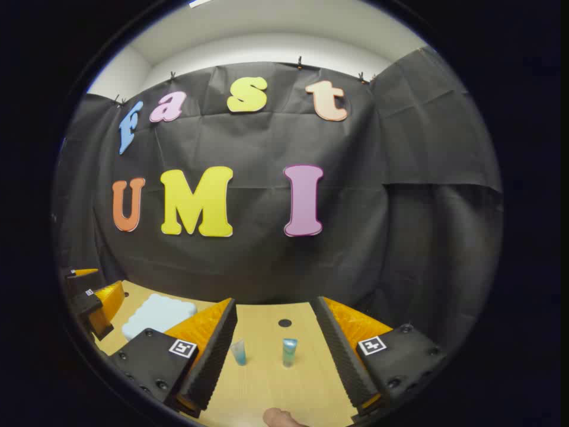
Q1. Compute the depth of the surface at (252,210) in camera coordinates.
A1. ~31.3 inches

Q2. Compute the depth of the surface at (416,323) in camera coordinates.
A2. ~24.1 inches

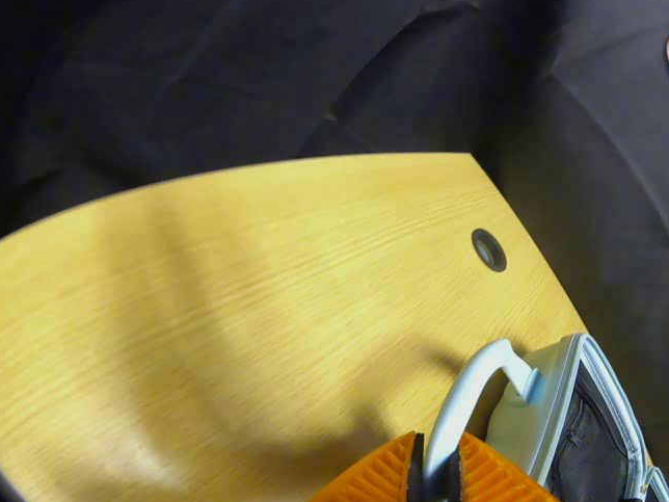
Q3. Compute the depth of the surface at (287,281) in camera coordinates.
A3. ~6.4 inches

Q4. Compute the depth of the surface at (528,202) in camera coordinates.
A4. ~14.5 inches

